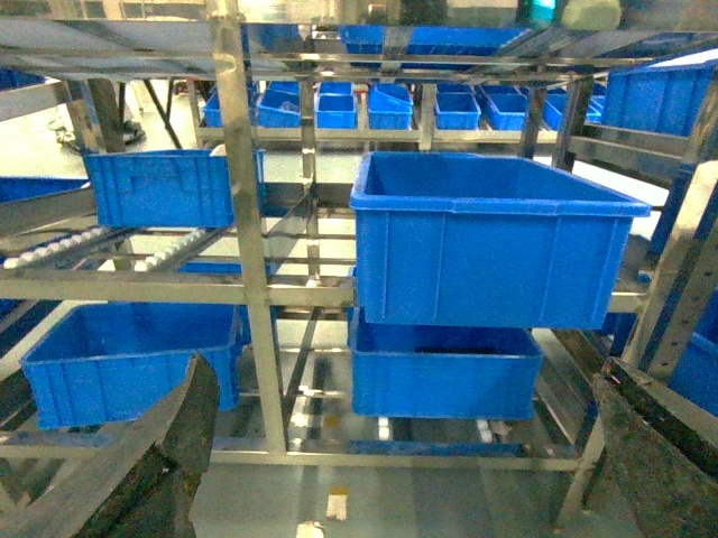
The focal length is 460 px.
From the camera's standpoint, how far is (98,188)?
1008 millimetres

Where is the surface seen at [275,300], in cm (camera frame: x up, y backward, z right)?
(-3.5, -76.2, -15.5)

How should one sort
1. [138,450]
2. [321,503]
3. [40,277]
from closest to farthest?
[138,450]
[40,277]
[321,503]

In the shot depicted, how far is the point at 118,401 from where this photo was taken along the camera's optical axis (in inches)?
38.70

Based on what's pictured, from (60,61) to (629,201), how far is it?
1.05 meters

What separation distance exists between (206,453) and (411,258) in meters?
0.48

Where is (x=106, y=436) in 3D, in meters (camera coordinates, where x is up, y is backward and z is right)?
(-0.347, -1.001, -0.579)

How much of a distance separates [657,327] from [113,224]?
45.10 inches

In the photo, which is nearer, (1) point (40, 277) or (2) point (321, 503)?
(1) point (40, 277)

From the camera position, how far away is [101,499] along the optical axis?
0.224ft

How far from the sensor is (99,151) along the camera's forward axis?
1281mm

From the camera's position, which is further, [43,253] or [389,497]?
[389,497]

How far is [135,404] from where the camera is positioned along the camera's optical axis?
99.3 cm

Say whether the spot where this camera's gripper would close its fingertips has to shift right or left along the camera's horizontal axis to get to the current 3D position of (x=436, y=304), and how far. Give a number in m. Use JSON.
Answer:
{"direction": "right", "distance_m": 0.080}

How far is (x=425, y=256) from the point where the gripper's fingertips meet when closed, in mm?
466

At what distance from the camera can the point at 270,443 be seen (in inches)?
36.83

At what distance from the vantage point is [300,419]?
134.8 centimetres

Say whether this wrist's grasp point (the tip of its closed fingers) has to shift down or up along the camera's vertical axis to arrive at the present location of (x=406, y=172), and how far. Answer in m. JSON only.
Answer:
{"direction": "up", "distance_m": 0.250}

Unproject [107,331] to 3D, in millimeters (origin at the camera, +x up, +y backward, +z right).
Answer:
(-135, -1194, -687)

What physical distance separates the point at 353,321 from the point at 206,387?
102.6cm

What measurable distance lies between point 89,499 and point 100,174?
43.73 inches

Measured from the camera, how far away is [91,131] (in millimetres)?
1276

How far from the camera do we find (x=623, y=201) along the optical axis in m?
0.57

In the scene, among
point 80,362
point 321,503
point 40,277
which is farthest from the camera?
point 321,503

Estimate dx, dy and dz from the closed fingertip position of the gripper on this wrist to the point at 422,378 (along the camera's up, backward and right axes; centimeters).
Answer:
(-19.5, -90.4, 11.1)

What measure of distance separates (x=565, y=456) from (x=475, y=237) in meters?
0.67

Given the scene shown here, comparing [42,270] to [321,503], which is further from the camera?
[321,503]
